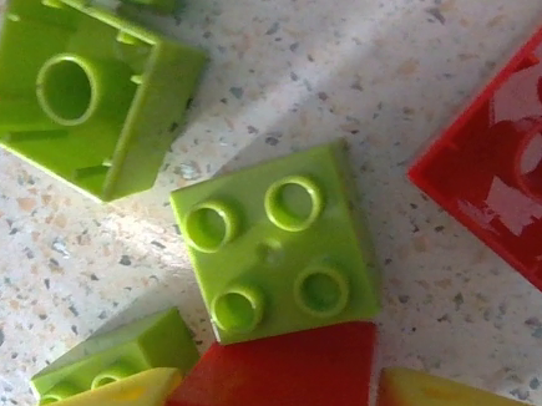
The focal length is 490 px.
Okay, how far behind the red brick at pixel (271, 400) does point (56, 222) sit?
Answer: ~4.9 cm
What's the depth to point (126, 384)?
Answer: ~8.2 cm
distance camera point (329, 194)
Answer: ~8.3 cm
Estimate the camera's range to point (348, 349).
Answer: ~8.9 cm
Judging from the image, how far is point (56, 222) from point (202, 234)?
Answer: ~5.3 cm
